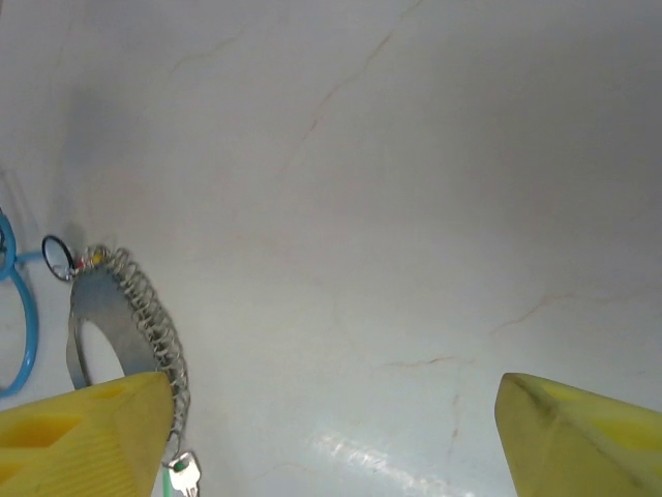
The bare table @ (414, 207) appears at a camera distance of 21.5 cm.
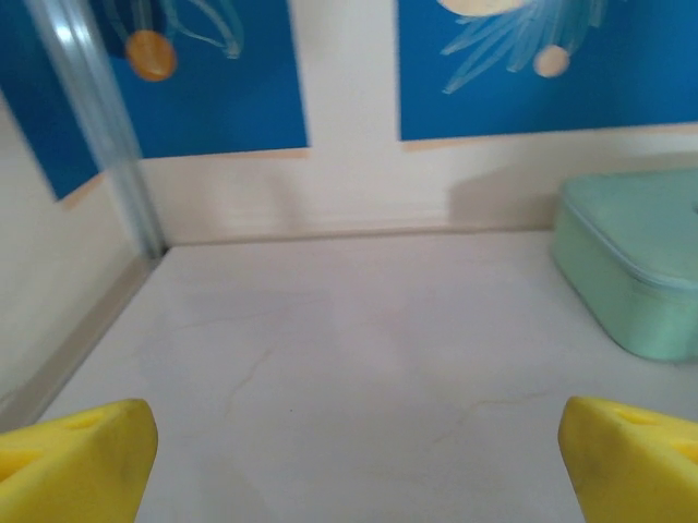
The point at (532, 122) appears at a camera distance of 56.3 cm.
